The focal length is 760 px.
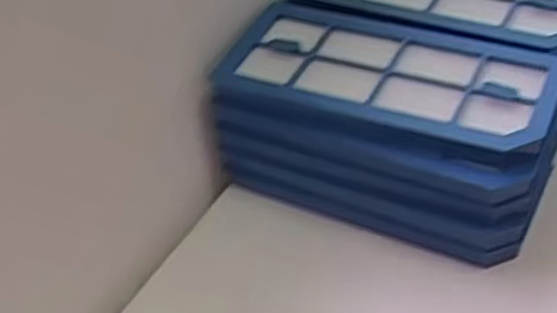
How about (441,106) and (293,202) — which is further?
(293,202)

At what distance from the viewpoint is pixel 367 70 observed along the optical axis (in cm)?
46.8

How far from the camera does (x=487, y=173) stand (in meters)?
0.41

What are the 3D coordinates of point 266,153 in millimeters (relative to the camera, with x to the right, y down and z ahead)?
(-7, -2, 498)

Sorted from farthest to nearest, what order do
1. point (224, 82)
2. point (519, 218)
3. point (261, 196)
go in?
point (261, 196), point (224, 82), point (519, 218)

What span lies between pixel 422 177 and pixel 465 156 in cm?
3.3

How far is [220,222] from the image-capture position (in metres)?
0.50

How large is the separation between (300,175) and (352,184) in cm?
3.8

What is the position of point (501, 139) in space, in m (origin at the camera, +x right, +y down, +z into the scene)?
(0.122, -0.009, 0.409)

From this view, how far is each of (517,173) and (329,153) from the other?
0.12m

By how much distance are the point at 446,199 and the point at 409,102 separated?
6.1 cm

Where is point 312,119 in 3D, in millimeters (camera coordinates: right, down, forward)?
(20, -22, 452)

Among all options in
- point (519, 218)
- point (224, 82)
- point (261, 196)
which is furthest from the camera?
point (261, 196)

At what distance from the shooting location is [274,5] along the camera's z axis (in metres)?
0.52

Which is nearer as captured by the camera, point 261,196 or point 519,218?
point 519,218

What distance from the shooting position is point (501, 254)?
0.45 metres

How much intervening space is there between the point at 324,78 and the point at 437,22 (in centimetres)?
8.7

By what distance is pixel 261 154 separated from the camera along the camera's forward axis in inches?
19.74

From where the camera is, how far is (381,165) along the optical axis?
45.1cm

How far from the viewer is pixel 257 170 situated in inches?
20.25

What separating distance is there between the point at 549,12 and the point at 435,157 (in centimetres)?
13.8

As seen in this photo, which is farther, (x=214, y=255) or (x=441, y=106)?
(x=214, y=255)

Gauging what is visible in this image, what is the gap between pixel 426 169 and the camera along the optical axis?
17.04 inches
